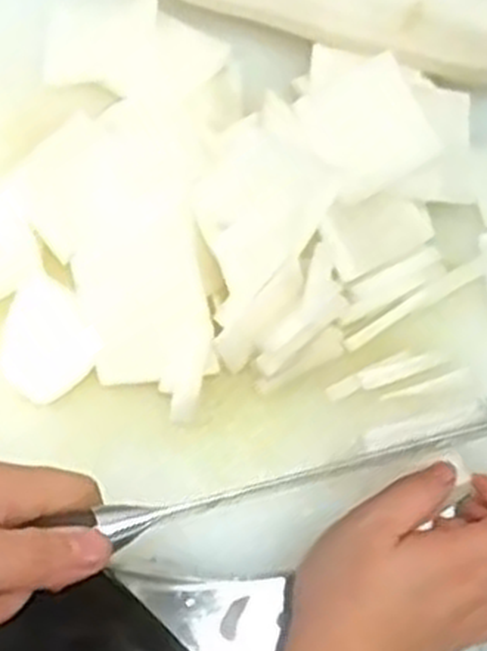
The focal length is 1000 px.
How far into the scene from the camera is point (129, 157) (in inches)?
18.83

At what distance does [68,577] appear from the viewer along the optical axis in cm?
33.7

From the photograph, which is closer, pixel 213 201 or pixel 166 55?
pixel 213 201

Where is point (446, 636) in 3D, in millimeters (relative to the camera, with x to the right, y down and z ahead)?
(85, 130, 422)

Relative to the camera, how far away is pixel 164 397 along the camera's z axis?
0.459 meters

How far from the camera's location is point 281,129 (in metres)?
0.470

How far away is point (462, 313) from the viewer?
490mm

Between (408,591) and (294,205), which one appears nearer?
(408,591)

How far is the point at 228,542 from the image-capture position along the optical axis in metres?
0.456

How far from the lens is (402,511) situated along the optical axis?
0.425 metres

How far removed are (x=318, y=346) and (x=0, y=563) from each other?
20.1cm

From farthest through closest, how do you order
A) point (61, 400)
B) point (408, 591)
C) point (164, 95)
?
point (164, 95)
point (61, 400)
point (408, 591)

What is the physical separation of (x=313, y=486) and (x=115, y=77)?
0.233 metres

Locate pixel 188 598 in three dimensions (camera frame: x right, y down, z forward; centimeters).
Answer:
(-2.6, 12.7, 46.2)

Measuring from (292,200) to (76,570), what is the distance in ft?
0.680

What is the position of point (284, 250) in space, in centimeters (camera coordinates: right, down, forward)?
(1.9, -3.5, 46.8)

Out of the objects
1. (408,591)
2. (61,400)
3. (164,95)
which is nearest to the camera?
(408,591)

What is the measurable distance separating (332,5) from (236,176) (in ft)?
0.335

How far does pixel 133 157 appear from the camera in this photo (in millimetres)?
477

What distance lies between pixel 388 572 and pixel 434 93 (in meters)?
0.231

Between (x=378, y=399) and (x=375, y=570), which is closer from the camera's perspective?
(x=375, y=570)

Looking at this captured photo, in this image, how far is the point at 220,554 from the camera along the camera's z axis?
45.7 centimetres

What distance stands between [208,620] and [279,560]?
0.044m
